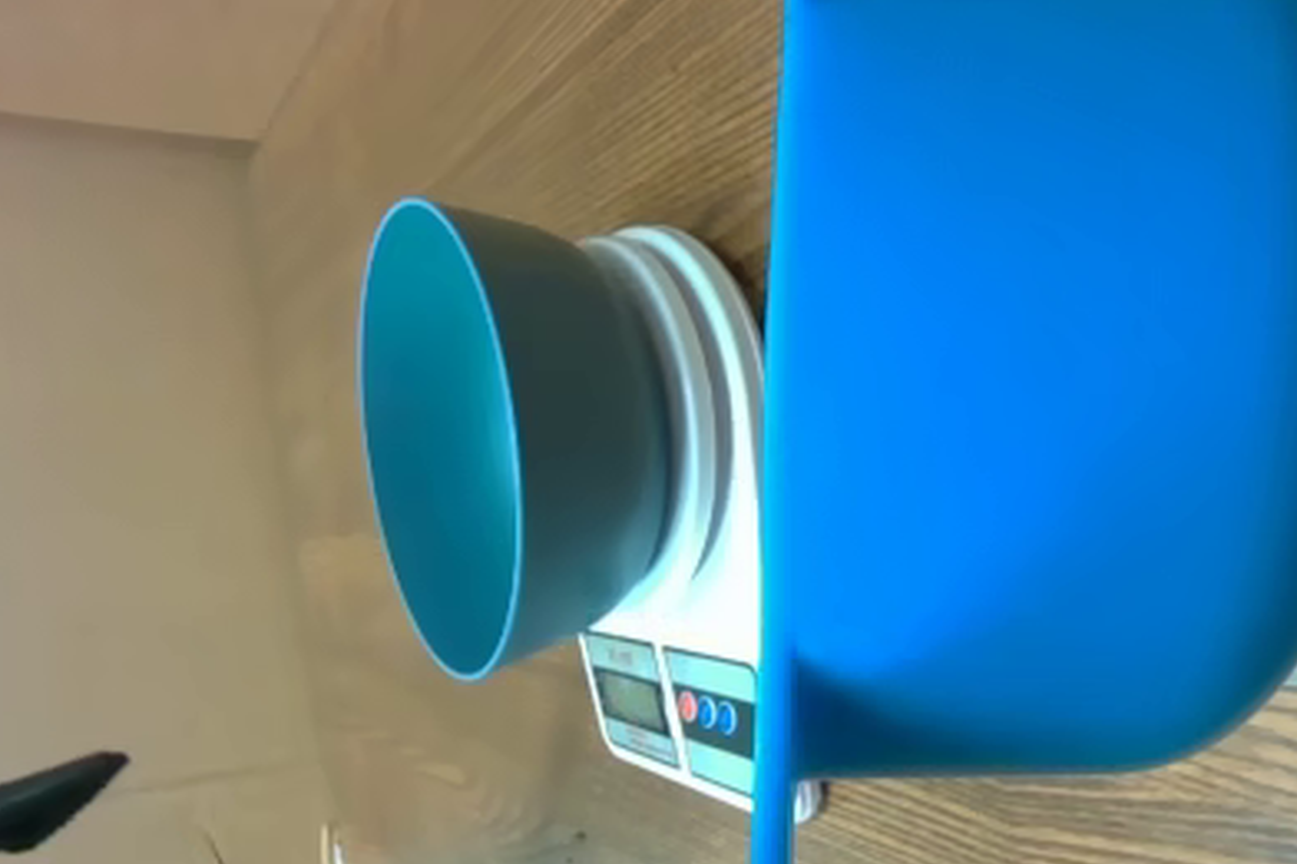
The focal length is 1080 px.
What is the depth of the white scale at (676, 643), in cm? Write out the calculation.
True span ≈ 21.7 cm
Edge pixels: (669, 775), (674, 229)
Span in pixels = √((674 - 669)² + (775 - 229)²) = 546 px
Depth = focal length · true span / span in pixels = 1080 · 21.7 / 546 = 42.9 cm
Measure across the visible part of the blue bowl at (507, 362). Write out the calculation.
True span ≈ 13.8 cm
Edge pixels: (477, 217), (553, 644)
Span in pixels = √((553 - 477)² + (644 - 217)²) = 434 px
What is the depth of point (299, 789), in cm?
111.9
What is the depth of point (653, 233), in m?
0.39
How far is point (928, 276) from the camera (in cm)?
8.3
